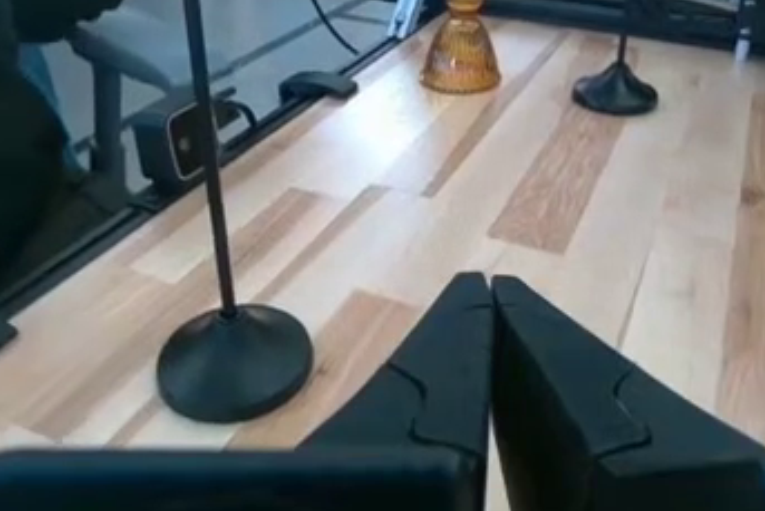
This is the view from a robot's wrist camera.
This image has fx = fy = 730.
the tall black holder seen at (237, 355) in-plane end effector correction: 0.088 meters to the left; 0.122 meters down
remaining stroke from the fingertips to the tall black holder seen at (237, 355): 0.165 meters
